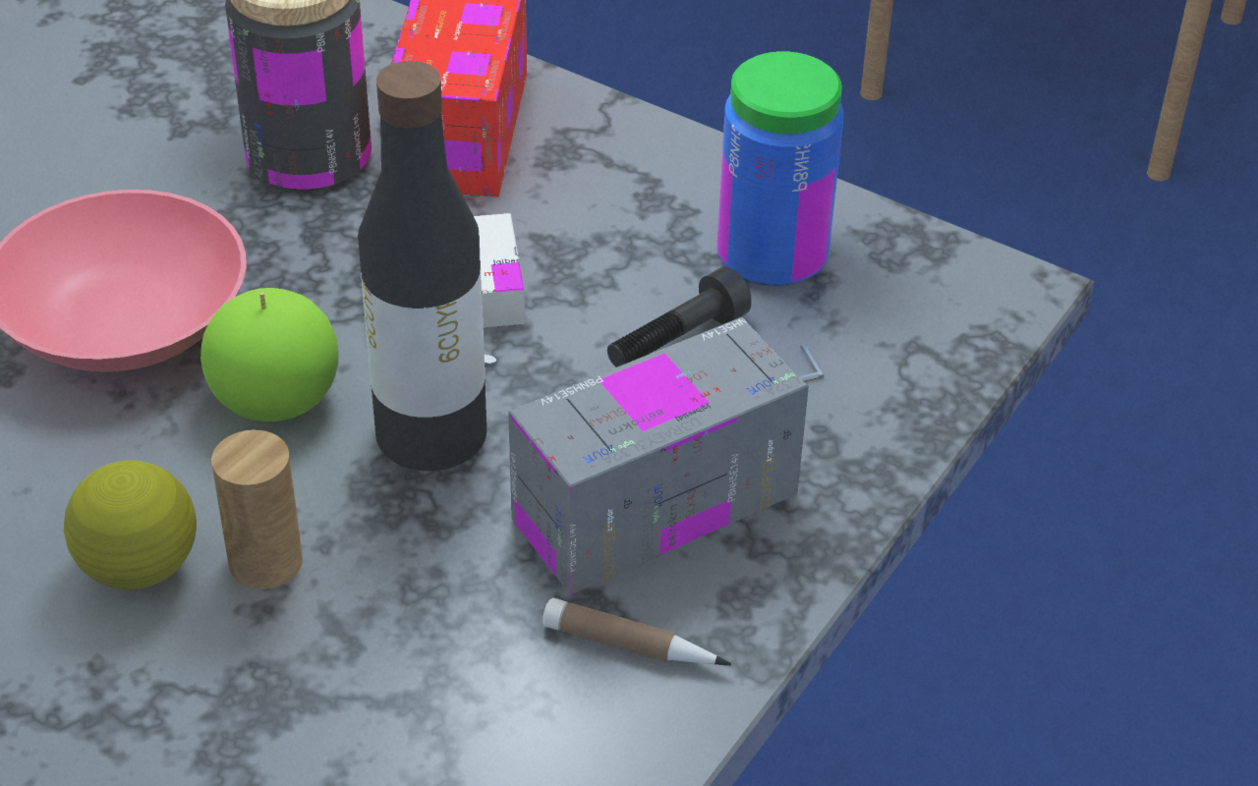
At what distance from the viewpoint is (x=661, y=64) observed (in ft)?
9.301

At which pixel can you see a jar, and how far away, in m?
[779, 167], 1.189 m

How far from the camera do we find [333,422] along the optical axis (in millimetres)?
1169

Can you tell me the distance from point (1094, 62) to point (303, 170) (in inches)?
70.27

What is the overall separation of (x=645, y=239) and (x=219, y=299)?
0.253 metres

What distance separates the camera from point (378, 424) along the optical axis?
1.141m

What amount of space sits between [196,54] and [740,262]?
0.413 m

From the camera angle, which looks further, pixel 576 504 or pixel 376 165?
pixel 376 165

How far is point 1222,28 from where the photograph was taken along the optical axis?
291.7 cm

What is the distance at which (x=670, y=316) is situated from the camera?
120.3 cm

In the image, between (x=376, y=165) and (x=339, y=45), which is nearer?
(x=339, y=45)

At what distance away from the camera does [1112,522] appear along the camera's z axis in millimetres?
2255

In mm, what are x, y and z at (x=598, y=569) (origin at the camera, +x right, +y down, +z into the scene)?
(-15, 88, 1081)

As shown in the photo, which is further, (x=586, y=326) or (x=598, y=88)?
(x=598, y=88)

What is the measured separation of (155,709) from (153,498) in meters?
0.101

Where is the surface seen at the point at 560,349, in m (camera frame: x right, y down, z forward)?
(-0.038, -0.025, 1.214)

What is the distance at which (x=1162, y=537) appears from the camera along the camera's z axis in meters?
2.240

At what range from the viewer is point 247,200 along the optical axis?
4.281ft

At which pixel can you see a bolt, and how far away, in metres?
(711, 303), 1.213 metres
